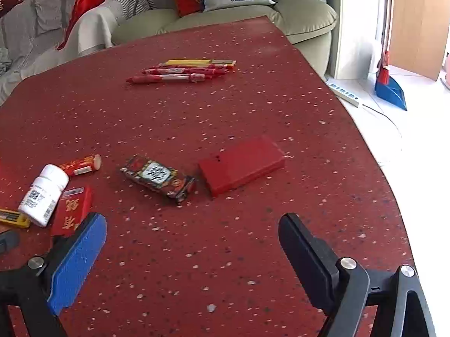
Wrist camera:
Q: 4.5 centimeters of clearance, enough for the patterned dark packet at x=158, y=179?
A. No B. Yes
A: B.
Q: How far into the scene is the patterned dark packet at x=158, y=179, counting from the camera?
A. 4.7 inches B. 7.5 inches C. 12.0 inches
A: B.
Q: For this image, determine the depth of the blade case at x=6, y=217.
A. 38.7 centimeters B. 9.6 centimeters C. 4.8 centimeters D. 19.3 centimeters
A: D.
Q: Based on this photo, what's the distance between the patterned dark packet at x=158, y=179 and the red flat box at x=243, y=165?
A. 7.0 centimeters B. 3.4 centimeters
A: A.
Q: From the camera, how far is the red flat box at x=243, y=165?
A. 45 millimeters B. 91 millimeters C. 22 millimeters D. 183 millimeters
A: D.
